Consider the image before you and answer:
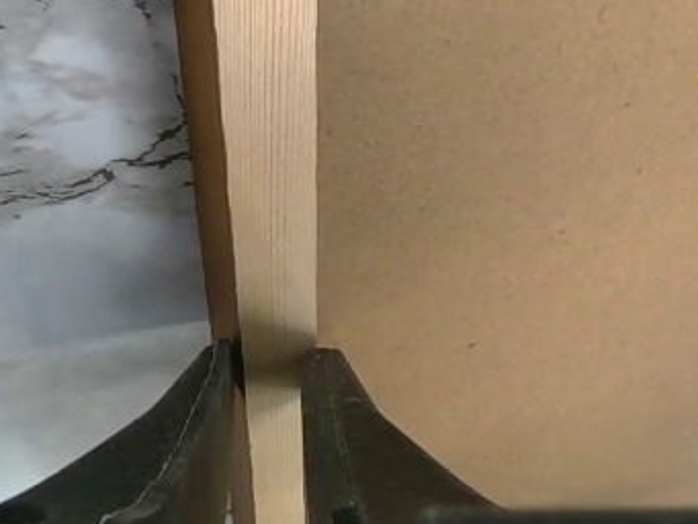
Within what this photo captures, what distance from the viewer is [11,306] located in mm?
137

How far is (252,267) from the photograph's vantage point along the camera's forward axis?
0.440ft

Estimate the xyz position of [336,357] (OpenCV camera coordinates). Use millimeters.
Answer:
(-2, 16, 132)

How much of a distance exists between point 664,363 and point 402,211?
0.391 ft

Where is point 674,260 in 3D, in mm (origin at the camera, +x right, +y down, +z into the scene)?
(80, 0, 201)

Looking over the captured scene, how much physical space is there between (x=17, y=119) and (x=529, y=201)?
0.098 metres

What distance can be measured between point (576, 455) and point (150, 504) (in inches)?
7.46

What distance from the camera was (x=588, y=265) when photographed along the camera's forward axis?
0.186 metres

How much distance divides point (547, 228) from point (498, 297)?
0.062 feet

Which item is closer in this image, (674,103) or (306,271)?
(306,271)

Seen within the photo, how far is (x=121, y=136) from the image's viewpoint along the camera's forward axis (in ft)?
0.421

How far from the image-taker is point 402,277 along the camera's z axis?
6.33 inches

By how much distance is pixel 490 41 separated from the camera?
5.36 inches

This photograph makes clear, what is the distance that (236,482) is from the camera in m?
0.180

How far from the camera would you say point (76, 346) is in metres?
0.149

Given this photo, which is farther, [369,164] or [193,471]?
[369,164]

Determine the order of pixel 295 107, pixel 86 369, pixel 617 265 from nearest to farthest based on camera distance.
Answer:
pixel 295 107
pixel 86 369
pixel 617 265
